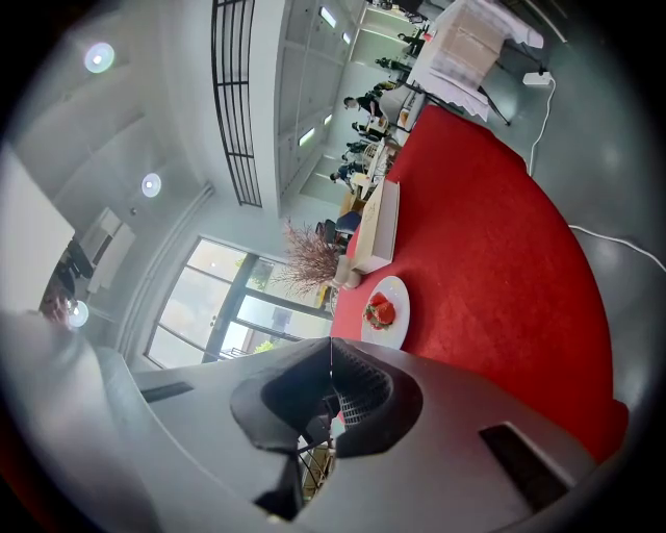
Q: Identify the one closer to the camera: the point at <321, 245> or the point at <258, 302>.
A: The point at <321, 245>
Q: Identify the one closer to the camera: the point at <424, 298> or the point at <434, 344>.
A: The point at <434, 344>
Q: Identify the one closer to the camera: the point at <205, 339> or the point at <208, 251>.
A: The point at <205, 339>
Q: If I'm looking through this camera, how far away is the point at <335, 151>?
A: Approx. 5.09 metres
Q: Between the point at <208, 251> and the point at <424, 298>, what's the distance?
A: Approx. 4.67 metres
